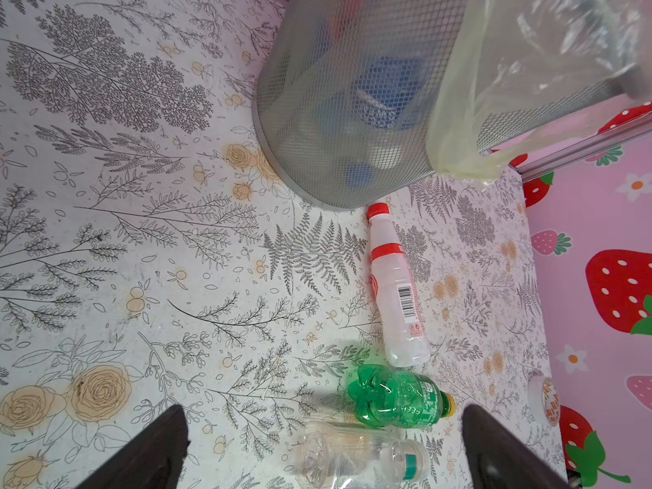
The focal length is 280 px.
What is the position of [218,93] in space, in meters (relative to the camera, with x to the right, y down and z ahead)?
(-0.124, -0.160, 0.333)

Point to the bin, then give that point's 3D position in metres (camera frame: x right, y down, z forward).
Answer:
(328, 103), at (0.002, -0.112, 0.248)

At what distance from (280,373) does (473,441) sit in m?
0.247

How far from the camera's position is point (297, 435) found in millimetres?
295

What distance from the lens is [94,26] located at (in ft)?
0.908

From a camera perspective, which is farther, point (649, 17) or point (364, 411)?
point (364, 411)

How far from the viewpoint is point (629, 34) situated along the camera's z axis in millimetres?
126

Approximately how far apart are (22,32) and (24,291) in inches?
7.98

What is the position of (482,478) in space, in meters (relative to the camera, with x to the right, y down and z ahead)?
(0.045, 0.064, 0.079)

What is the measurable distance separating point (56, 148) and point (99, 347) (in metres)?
0.158

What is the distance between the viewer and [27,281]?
210 millimetres

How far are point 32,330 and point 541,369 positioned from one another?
85.8 centimetres

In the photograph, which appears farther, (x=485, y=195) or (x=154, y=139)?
(x=485, y=195)

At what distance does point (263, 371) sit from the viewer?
0.290m

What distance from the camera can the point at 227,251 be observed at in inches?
11.70

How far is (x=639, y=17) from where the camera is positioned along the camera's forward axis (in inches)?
4.88

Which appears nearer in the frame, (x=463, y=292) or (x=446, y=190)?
(x=463, y=292)

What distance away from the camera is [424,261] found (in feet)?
1.566
